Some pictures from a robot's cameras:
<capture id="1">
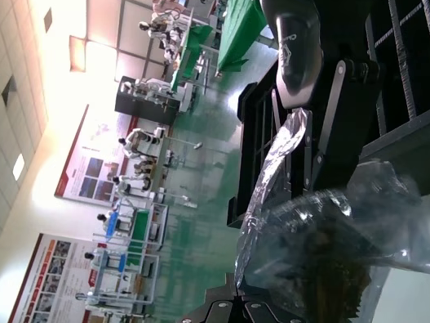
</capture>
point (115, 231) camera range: 654 centimeters
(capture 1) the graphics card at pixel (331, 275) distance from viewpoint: 21 centimeters
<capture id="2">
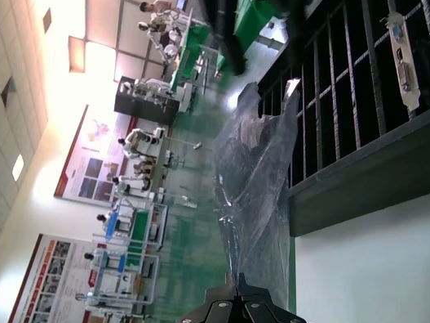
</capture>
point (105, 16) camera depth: 785 centimeters
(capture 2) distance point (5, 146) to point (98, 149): 226 centimeters
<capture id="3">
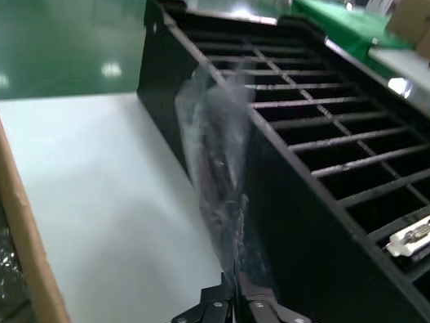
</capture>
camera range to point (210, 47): 47 centimeters
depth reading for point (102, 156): 43 centimeters
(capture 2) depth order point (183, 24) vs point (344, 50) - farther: Point (183, 24)
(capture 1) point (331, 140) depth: 21 centimeters
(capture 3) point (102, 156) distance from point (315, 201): 29 centimeters
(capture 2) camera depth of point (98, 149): 817 centimeters
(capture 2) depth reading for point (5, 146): 617 centimeters
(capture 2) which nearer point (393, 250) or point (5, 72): Point (393, 250)
